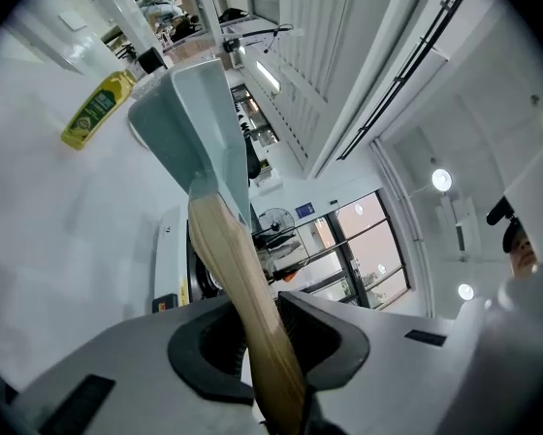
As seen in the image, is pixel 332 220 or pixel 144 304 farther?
pixel 332 220

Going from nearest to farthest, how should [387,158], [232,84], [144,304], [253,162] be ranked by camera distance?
[144,304] < [253,162] < [387,158] < [232,84]

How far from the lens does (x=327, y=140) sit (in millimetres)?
2201

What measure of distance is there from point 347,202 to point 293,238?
6.046ft

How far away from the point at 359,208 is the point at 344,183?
0.927m

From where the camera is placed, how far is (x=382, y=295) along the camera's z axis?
12.340 ft

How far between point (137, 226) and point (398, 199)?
5.208 m

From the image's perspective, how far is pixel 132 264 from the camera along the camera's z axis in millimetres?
190

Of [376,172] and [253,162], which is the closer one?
[253,162]

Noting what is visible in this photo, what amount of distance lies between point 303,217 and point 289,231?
530mm

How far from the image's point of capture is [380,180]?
387.4 centimetres

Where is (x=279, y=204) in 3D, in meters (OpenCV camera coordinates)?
(0.218, -0.346, 3.842)

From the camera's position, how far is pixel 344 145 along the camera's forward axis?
237.2cm

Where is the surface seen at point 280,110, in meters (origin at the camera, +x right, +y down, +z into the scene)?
(0.306, -3.303, 3.919)

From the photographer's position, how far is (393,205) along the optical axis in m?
3.724

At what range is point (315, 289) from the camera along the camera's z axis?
3.769m

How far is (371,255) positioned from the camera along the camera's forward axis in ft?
12.850

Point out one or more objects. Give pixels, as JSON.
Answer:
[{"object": "handle", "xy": [237, 281]}, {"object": "yellow oil bottle", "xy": [99, 110]}, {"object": "pan", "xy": [194, 125]}]
